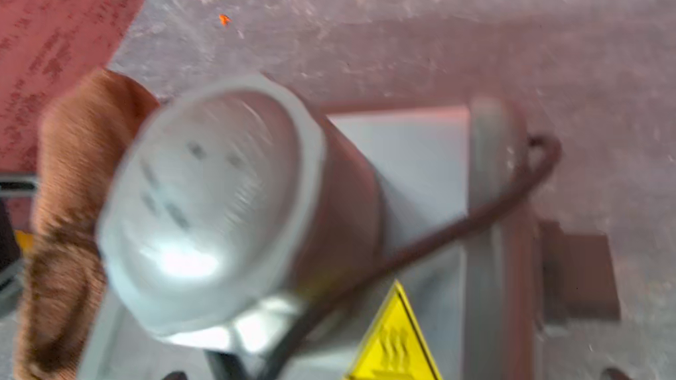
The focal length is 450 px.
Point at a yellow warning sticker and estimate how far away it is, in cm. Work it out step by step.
Position in the image: (391, 366)
Edges: (348, 371), (424, 339)
Apparent size = sqrt((424 - 348)^2 + (371 - 339)^2) = 82 px
Real size: about 2.5 cm
Depth = focal length * real size / apparent size = 450 * 2.5 / 82 = 13.7 cm
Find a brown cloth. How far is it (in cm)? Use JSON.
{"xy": [91, 123], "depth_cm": 18.9}
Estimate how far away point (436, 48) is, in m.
0.524
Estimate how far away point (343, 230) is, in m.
0.131
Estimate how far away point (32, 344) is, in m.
0.179
